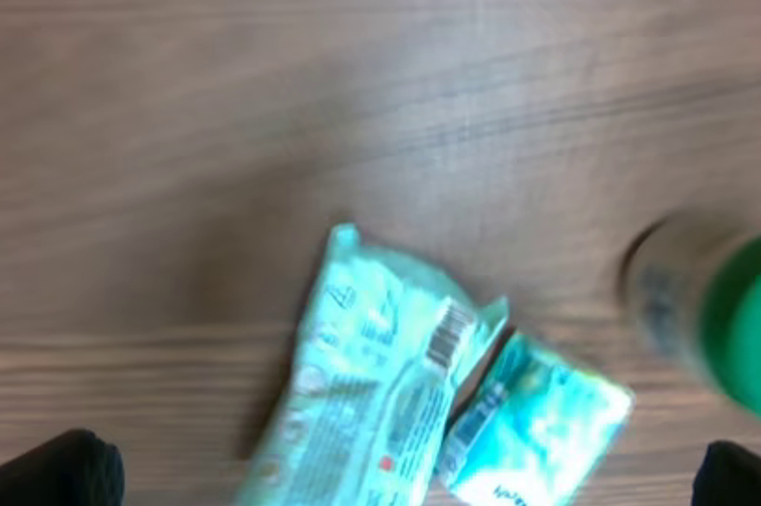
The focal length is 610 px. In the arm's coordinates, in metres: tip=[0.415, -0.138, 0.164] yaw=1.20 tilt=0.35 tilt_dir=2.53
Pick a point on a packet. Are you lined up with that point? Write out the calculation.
Packet: at (395, 333)
Spot straight below the gripper: (364, 297)
Offset right in the picture ≈ 0.012 m
Offset up in the picture ≈ -0.016 m
Picture right, in the arm's axes = (cos(yaw), sin(yaw)) = (cos(1.20), sin(1.20)) = (0.362, 0.932)
Picture up, in the arm's axes = (-sin(yaw), cos(yaw)) = (-0.932, 0.362)
Move = offset right · picture right + offset up · picture up = 0.012 · (0.362, 0.932) + (-0.016) · (-0.932, 0.362) = (0.019, 0.005) m
New position = tip + move = (0.415, -0.138) + (0.019, 0.005) = (0.434, -0.133) m
Length of the move = √(0.019² + 0.005²) = 0.01965 m
Lined up (within 0.02 m)? 0.01965 < 0.02, so yes
